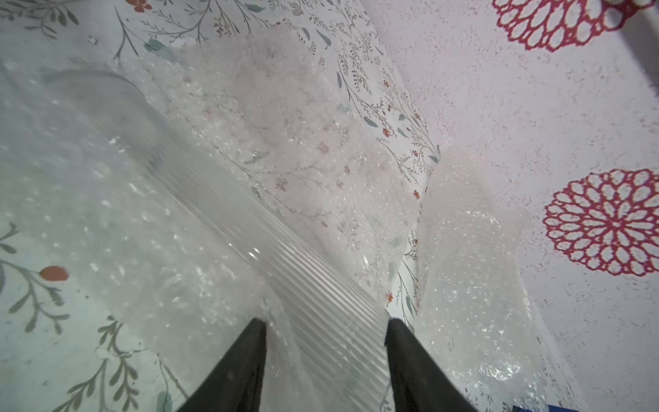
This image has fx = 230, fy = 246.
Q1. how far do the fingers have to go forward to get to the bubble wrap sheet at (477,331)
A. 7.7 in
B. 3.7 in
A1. B

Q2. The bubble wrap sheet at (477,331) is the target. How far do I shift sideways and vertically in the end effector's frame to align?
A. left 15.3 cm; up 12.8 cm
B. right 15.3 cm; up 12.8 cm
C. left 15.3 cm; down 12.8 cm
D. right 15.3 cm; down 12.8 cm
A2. D

